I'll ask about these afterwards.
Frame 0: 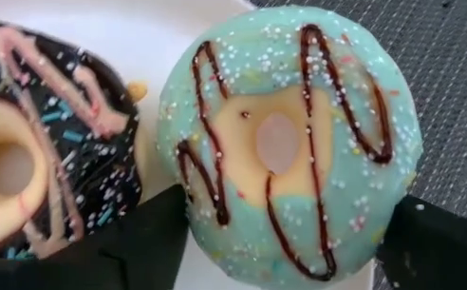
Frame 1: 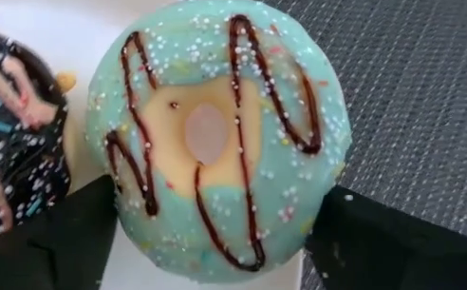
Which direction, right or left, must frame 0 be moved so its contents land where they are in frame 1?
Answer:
left
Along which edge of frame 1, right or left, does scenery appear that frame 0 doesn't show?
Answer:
right
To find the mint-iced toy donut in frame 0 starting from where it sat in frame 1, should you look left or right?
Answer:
right
